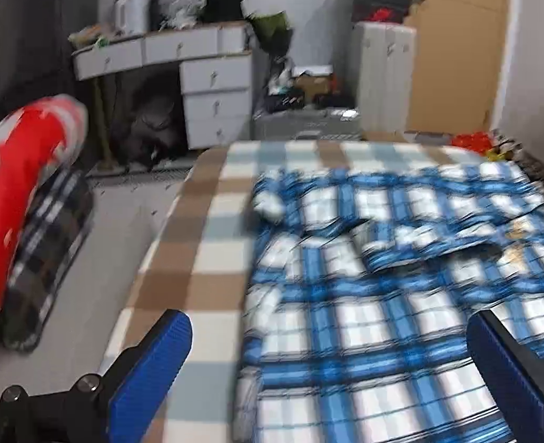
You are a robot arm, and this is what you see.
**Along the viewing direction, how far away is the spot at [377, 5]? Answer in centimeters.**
127.3cm, roughly.

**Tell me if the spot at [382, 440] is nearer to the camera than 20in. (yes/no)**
Yes.

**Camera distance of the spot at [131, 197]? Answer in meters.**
0.477m or so.

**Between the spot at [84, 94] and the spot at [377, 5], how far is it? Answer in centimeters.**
Around 162.9cm.

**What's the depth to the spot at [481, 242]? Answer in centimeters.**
The spot at [481, 242] sits about 32.2cm away.

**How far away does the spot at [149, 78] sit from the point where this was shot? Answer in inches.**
I'd say 63.9in.

